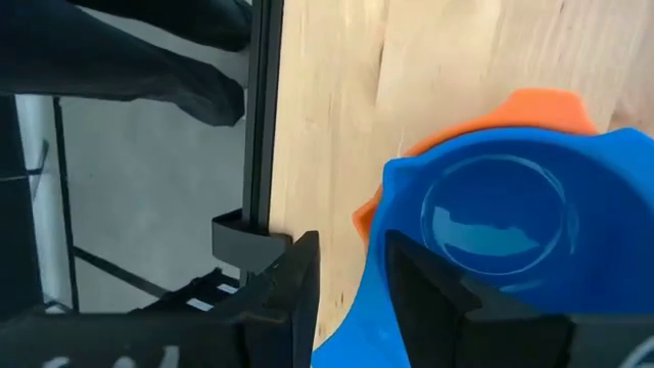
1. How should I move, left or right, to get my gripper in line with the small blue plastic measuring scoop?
right
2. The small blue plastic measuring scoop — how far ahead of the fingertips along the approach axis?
roughly 2.2 cm
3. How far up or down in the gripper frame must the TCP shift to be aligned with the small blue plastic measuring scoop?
0.6 cm up
